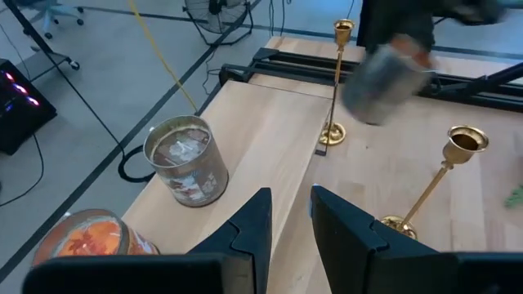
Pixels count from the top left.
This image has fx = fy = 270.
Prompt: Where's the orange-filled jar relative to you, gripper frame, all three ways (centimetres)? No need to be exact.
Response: left by 18 cm, down by 11 cm, forward by 11 cm

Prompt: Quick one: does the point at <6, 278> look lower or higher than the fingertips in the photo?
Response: lower

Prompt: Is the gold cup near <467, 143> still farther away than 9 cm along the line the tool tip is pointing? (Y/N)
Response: Y

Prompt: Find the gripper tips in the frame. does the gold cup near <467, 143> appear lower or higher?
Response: higher

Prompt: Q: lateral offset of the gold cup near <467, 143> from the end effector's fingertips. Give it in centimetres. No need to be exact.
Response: right by 18 cm

